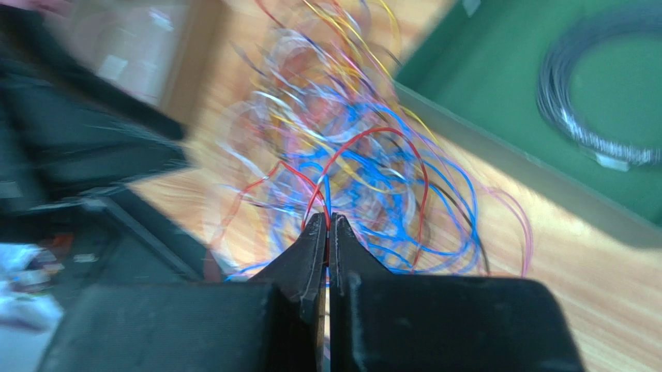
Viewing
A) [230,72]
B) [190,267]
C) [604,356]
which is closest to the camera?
[604,356]

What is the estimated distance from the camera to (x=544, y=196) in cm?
23.7

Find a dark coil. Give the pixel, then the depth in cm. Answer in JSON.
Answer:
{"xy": [598, 93], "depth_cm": 24.2}

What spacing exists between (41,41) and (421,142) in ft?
0.895

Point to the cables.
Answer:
[365, 155]

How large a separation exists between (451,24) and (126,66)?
0.391m

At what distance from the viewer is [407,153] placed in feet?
0.914

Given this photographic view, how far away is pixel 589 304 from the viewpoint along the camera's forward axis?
22.0cm

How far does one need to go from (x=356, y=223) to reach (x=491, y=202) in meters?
0.106

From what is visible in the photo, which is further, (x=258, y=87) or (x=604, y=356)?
(x=258, y=87)

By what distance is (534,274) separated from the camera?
0.765 feet

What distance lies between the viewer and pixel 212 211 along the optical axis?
333mm

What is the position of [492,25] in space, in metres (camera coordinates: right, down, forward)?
(0.139, -0.134, 0.278)

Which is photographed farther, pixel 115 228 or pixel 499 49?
pixel 115 228

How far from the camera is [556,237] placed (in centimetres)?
23.4

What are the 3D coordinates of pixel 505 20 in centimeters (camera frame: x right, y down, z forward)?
(14.9, -13.7, 27.6)

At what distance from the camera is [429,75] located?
0.276 m

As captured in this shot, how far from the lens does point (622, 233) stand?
0.662 ft

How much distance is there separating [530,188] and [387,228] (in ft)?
0.358
